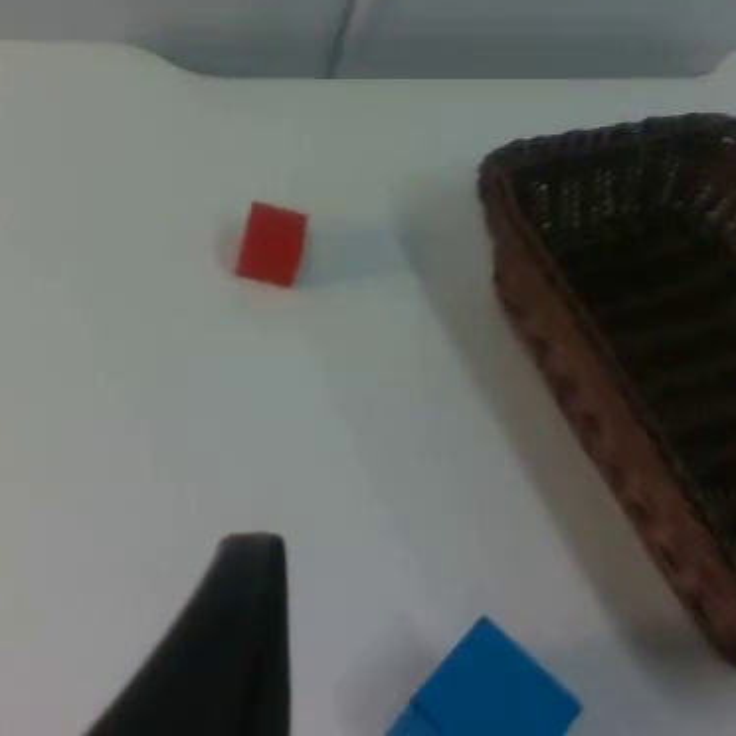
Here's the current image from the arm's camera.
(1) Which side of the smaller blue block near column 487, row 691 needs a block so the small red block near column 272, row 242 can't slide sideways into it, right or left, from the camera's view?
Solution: left
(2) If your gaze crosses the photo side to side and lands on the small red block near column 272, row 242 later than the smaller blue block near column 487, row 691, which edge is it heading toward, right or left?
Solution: left
